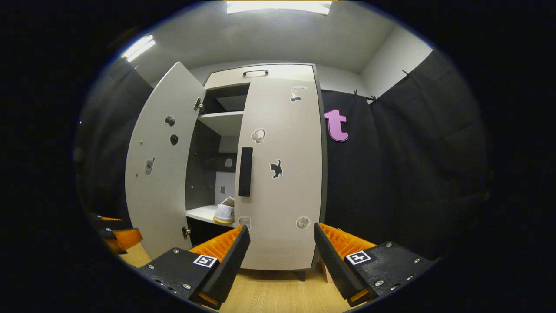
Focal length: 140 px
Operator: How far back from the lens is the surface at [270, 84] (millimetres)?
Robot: 472 millimetres
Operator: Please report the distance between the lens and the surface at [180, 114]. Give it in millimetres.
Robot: 381 millimetres
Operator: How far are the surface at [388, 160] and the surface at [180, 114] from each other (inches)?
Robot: 47.6 inches
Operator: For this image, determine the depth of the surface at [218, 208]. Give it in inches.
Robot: 16.2 inches
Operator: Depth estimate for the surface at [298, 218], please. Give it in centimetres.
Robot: 37.1 centimetres
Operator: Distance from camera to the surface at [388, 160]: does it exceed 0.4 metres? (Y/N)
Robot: Y
